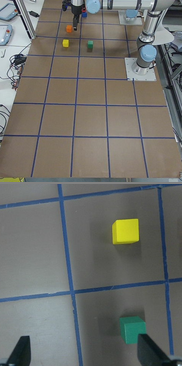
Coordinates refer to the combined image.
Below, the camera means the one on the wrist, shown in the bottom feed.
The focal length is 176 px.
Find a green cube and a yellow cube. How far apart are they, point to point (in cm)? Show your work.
Green cube: pixel (132, 330), depth ≈ 40.8 cm
Yellow cube: pixel (125, 231), depth ≈ 39.3 cm
Offset in the image plane ≈ 22.6 cm
Depth offset = 40.8 − 39.3 = 1.5 cm
Total distance = √(offset in the image plane² + depth offset²) = √(22.6² + 1.5²) = 22.6 cm
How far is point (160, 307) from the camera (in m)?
0.451
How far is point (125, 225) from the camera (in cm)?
39.2
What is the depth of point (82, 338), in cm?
46.4
